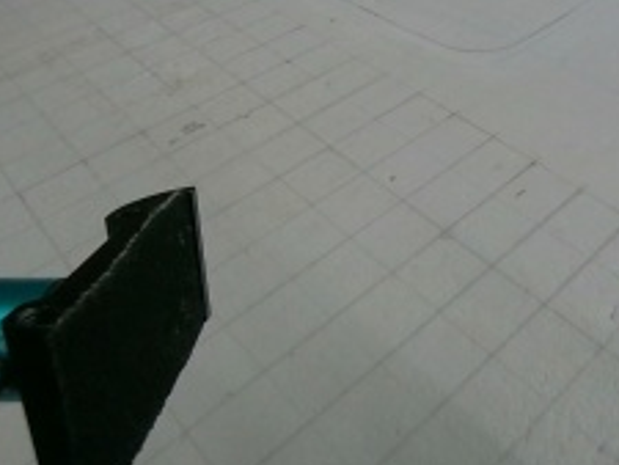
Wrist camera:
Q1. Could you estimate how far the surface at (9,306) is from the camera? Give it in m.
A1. 0.075

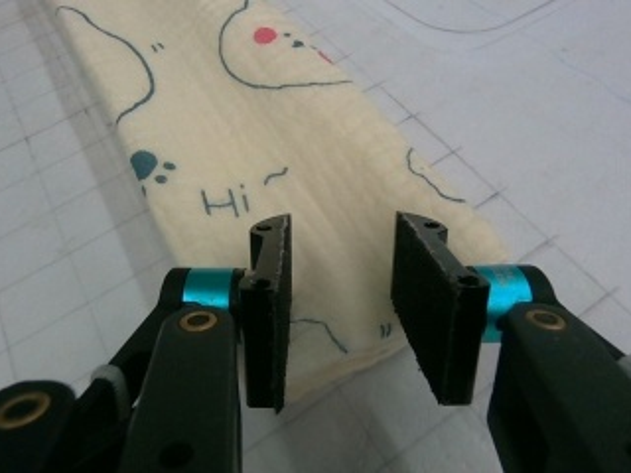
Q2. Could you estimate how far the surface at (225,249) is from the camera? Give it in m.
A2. 0.106

